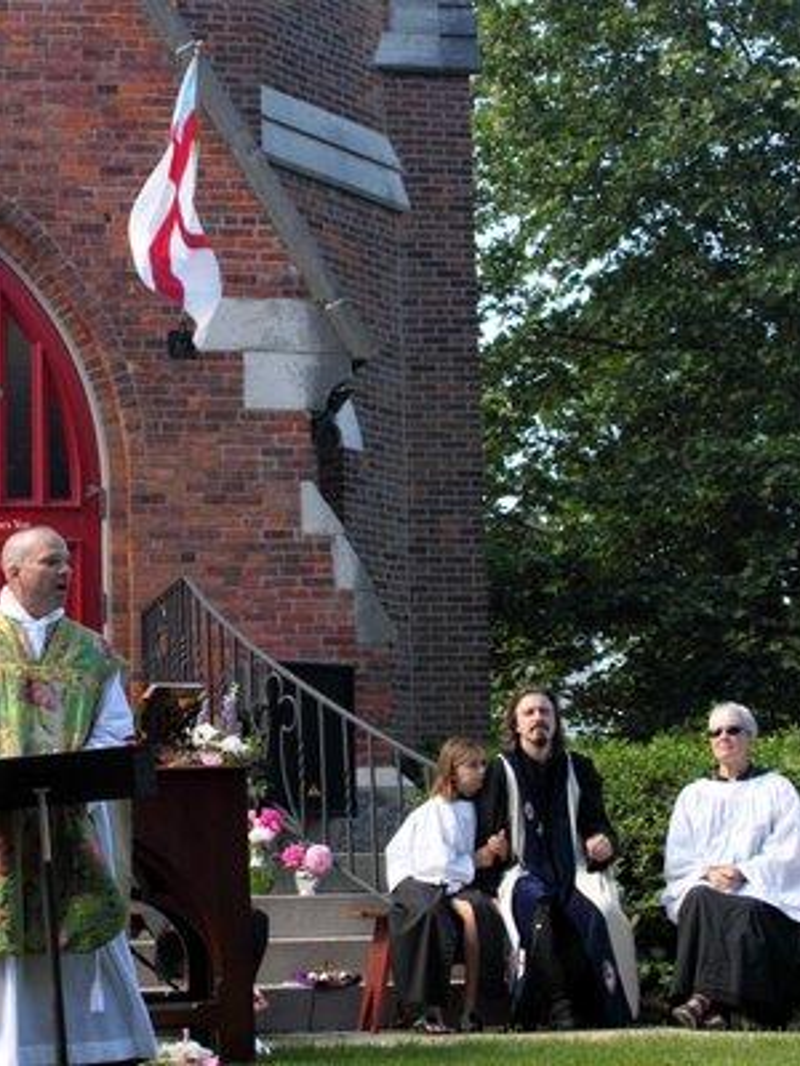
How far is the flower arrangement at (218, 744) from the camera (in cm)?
1087.5
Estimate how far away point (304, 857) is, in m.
11.71
